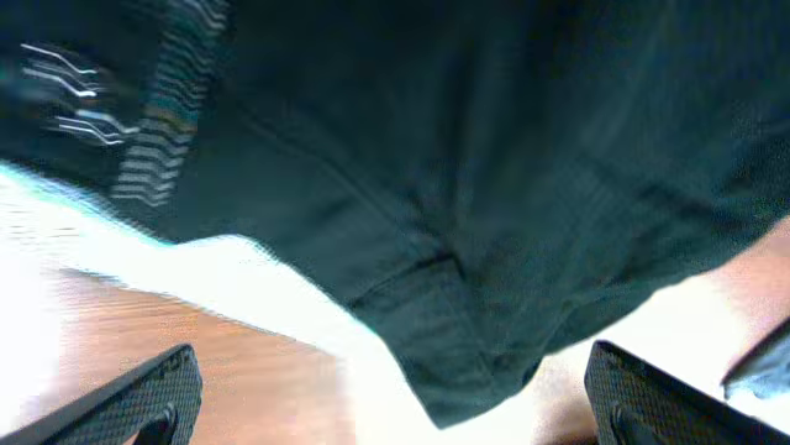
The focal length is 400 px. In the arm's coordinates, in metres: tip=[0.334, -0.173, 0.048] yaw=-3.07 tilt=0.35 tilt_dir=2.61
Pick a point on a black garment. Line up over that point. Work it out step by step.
Black garment: at (500, 161)
Where the gripper would land: (345, 220)
Gap right in the picture: about 0.057 m
Gap up in the picture: about 0.016 m
Picture right, in the arm's axes = (cos(yaw), sin(yaw)) = (cos(-3.07), sin(-3.07)) = (-0.997, -0.072)
Picture up, in the arm's axes = (-sin(yaw), cos(yaw)) = (0.072, -0.997)
Move = gap right * picture right + gap up * picture up = 0.057 * (-0.997, -0.072) + 0.016 * (0.072, -0.997) = (-0.056, -0.020) m
New position = tip + move = (0.334, -0.173) + (-0.056, -0.020) = (0.278, -0.193) m
Distance to move = sqrt((-0.056)^2 + (-0.020)^2) = 0.059 m
Lined up already (within 0.02 m)? 0.059 >= 0.02, so no
